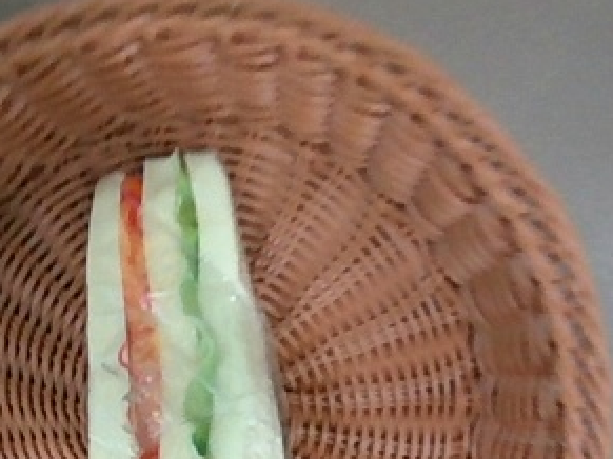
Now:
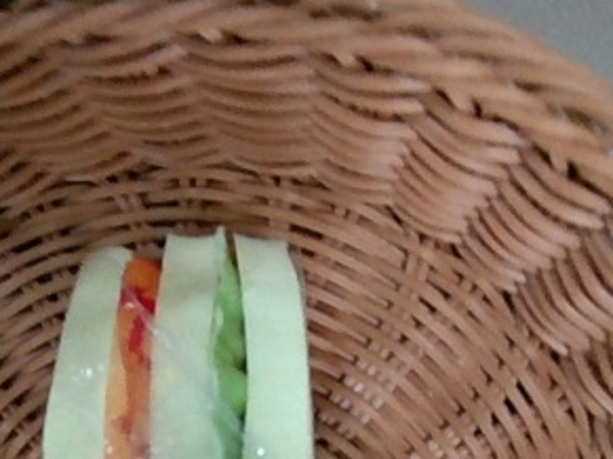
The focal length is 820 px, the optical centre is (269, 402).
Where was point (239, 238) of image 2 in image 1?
[186, 154]
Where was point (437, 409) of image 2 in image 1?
[328, 249]
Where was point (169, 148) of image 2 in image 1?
[140, 110]
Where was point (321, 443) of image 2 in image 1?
[259, 280]
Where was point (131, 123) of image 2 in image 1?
[114, 97]
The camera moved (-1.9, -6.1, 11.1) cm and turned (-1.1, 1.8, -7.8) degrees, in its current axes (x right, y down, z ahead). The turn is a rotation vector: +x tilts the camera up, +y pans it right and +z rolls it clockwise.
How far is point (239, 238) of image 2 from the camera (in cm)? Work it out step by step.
Match in image 1: (186, 154)
Lens distortion: small
Without the rotation = (186, 154) rotated by (1.1, -1.8, 7.8) degrees = (195, 125)
Parallax in y = 125 − 238 = -113 px
Pixels from centre = 125 − 402 = -277 px
Depth = (focal length × move down − pixels from centre × move ahead) / parallax = (820 × (-6.1) − (-277) × 11.1) / (-113) = (-5002 − (-3074.7)) / (-113) = -1927.3 / (-113) = 17.1 cm
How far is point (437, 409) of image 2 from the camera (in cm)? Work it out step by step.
Match in image 1: (328, 249)
Lens distortion: small
Without the rotation = (328, 249) rotated by (1.1, -1.8, 7.8) degrees = (324, 241)
Parallax in y = 241 − 409 = -168 px
Pixels from centre = 241 − 402 = -161 px
Depth = (focal length × move down − pixels from centre × move ahead) / parallax = (820 × (-6.1) − (-161) × 11.1) / (-168) = (-5002 − (-1787.1)) / (-168) = -3214.9 / (-168) = 19.1 cm
